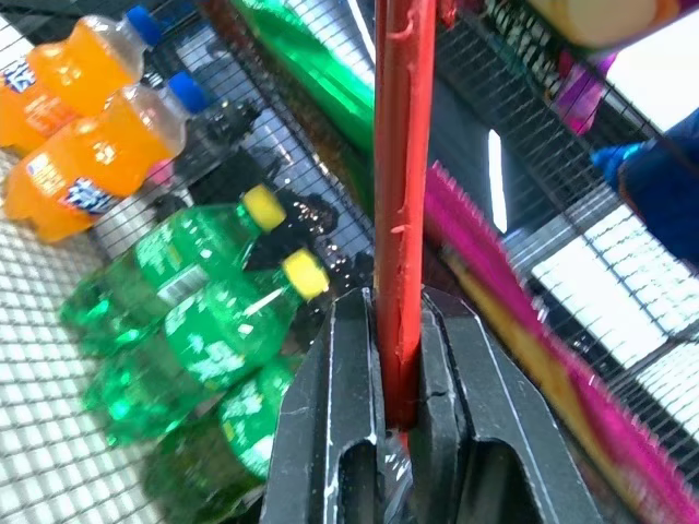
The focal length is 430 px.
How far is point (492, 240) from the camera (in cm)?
12.3
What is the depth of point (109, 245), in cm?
38.5
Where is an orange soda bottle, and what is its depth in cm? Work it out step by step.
Location: (93, 164)
Opposite edges: (22, 218), (196, 84)
Span in pixels = √((196 − 22)² + (218 − 84)²) = 220 px
Actual span ≈ 14.8 cm
Depth = focal length × actual span ÷ span in pixels = 430 × 14.8 ÷ 220 = 28.9 cm
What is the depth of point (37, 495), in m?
0.19
